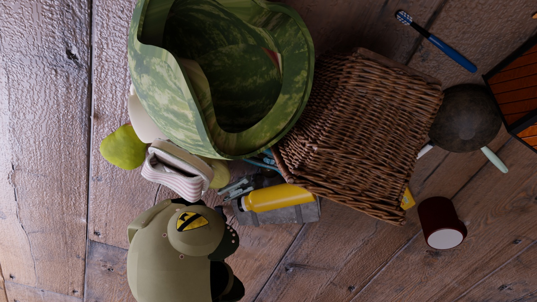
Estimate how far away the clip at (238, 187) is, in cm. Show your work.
Opposite edges: (217, 194), (255, 175)
Real size across the line of sight: about 8.0 cm
Apparent size = sqrt((255 - 217)^2 + (194 - 175)^2) = 42 px
Focal length: about 380 px
Depth = focal length * real size / apparent size = 380 * 8.0 / 42 = 72.4 cm
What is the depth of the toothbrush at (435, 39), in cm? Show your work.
Opposite edges: (396, 12), (476, 71)
Real size across the line of sight: about 15.2 cm
Apparent size = sqrt((476 - 396)^2 + (71 - 12)^2) = 99 px
Depth = focal length * real size / apparent size = 380 * 15.2 / 99 = 58.3 cm
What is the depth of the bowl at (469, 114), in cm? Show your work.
Opposite edges: (432, 123), (502, 123)
Real size across the line of sight: about 11.6 cm
Apparent size = 502 - 432 = 70 px
Depth = focal length * real size / apparent size = 380 * 11.6 / 70 = 63.0 cm
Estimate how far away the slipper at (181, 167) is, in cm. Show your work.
Opposite edges: (148, 148), (211, 181)
Real size across the line of sight: about 12.1 cm
Apparent size = sqrt((211 - 148)^2 + (181 - 148)^2) = 71 px
Depth = focal length * real size / apparent size = 380 * 12.1 / 71 = 64.8 cm
